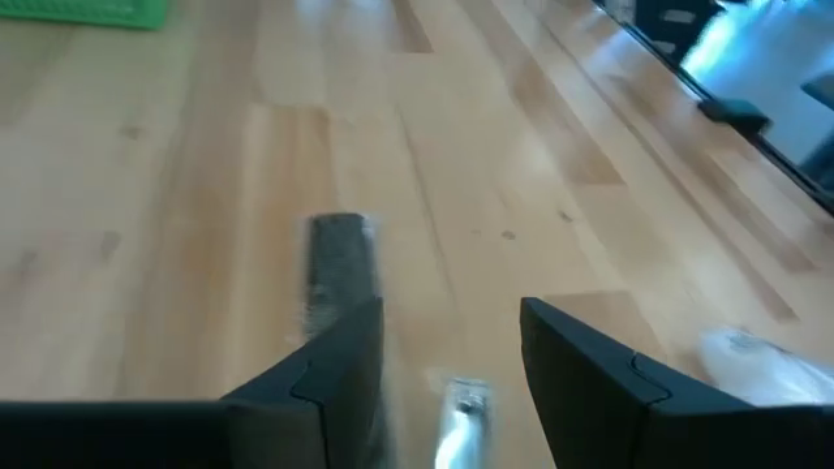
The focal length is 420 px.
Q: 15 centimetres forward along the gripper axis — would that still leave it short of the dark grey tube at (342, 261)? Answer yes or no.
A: no
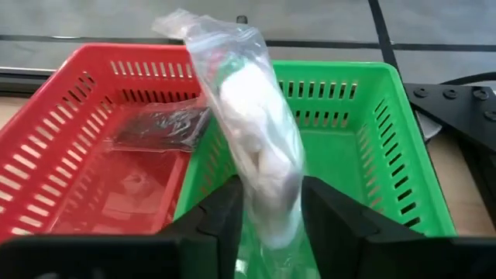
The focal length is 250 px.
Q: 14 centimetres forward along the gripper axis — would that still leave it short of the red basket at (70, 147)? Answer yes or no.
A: no
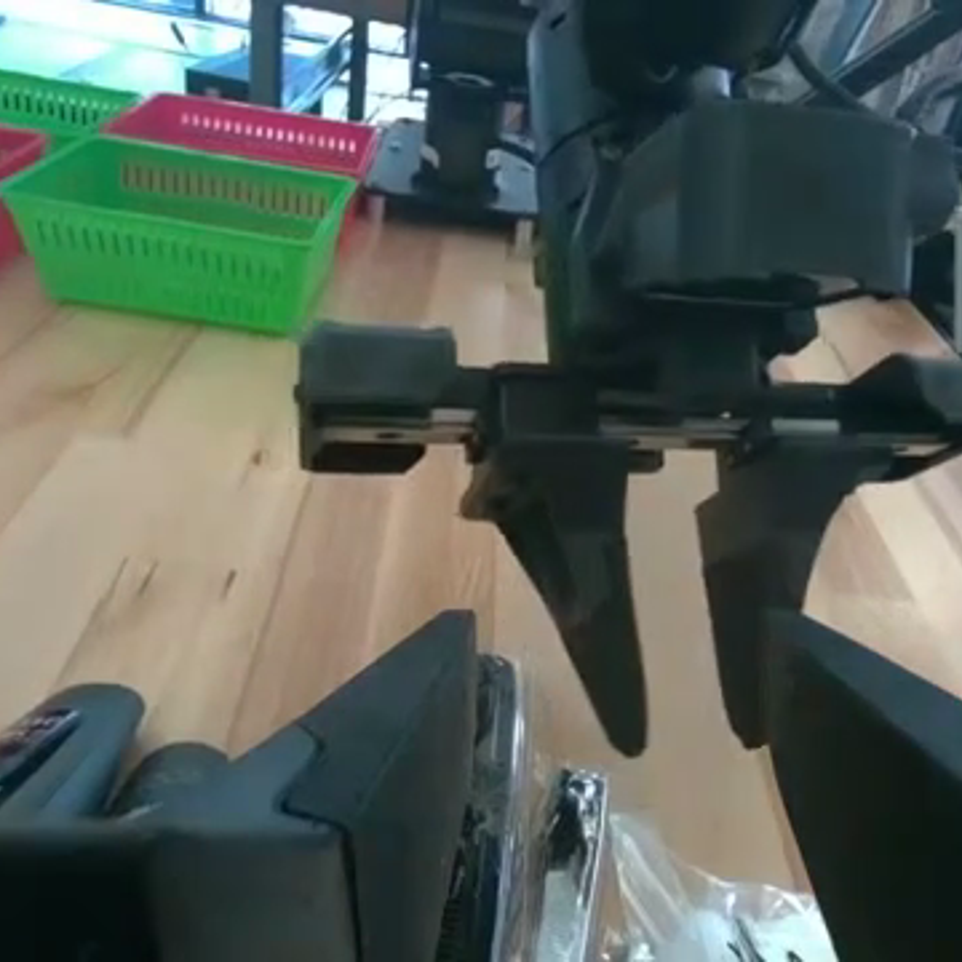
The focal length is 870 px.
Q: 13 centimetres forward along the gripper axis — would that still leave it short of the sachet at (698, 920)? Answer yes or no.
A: no
